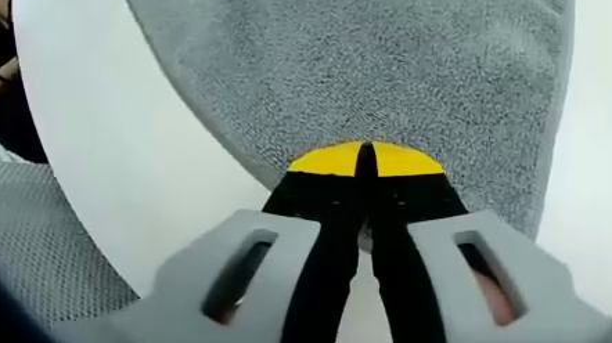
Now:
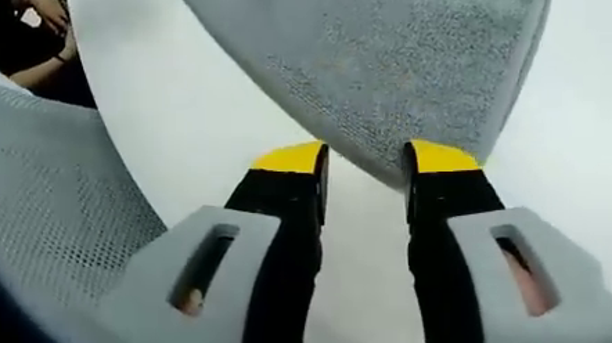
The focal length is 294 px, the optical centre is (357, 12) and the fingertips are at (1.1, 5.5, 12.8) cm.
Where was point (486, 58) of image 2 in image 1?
[522, 128]
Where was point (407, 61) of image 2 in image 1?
[437, 138]
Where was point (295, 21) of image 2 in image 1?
[287, 66]
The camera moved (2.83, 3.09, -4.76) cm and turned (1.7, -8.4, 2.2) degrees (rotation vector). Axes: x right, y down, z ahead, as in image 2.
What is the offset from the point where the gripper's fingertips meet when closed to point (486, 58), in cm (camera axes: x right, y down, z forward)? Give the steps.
Same point in image 1: (522, 128)
Lens distortion: too large to triangulate
Depth by eye ≈ 16.1 cm
Right of the camera ≈ 7.7 cm
Down from the camera ≈ 2.7 cm
Offset = (right, down, depth) - fingertips = (7.7, 2.7, 16.1) - (1.1, 5.5, 12.8) = (6.6, -2.8, 3.3) cm
If I closed now, would that point be between the fingertips? no
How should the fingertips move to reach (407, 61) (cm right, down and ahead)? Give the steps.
Same point in image 1: (437, 138)
Lens distortion: too large to triangulate
Depth by eye ≈ 16.5 cm
Right of the camera = (x - centre x) · depth / focal length = (407 - 357) · 16.5 / 294 = 2.8 cm
Down from the camera = (y - centre y) · depth / focal length = (61 - 12) · 16.5 / 294 = 2.8 cm
Offset = (right, down, depth) - fingertips = (2.8, 2.8, 16.5) - (1.1, 5.5, 12.8) = (1.7, -2.7, 3.7) cm
If I closed now, would that point be between the fingertips? no
